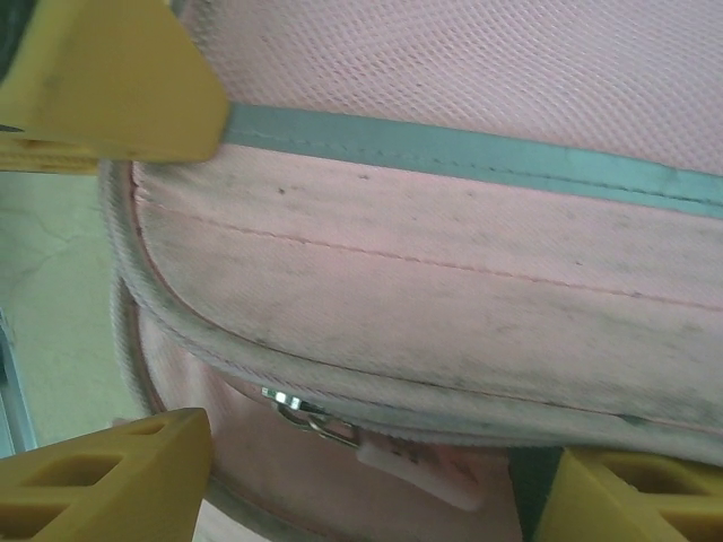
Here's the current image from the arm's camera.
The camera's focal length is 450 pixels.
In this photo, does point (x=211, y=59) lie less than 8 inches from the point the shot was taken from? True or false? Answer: True
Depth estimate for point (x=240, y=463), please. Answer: 4.0 inches, roughly.
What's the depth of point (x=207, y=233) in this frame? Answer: 3.8 inches.
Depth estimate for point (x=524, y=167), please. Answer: It's 3.5 inches away.
